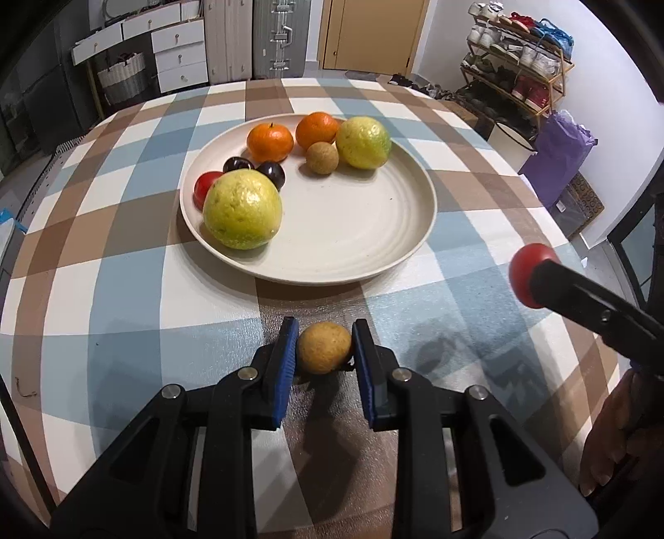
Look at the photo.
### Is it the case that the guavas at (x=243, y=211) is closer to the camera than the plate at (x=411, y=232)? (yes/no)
Yes.

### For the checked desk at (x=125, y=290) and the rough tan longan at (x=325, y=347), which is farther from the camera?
checked desk

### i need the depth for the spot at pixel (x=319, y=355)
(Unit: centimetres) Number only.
10.8

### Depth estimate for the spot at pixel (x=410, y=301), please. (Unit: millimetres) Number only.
160

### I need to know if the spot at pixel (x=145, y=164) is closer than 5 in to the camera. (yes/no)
No.

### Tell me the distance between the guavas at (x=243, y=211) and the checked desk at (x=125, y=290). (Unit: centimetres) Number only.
10.7

